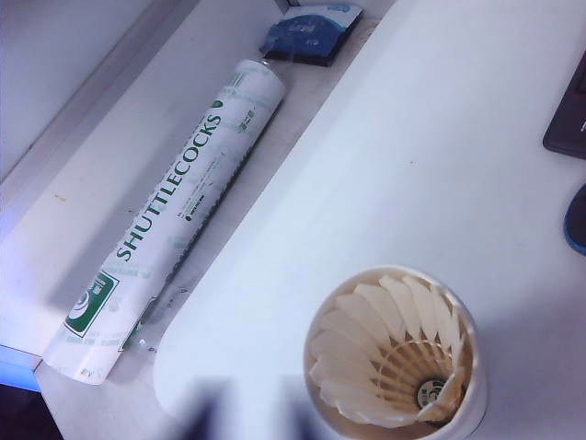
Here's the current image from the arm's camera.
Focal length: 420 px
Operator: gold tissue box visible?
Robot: no
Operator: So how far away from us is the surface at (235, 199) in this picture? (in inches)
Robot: 19.4 inches.
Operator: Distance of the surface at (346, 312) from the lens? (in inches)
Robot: It's roughly 7.7 inches from the lens.
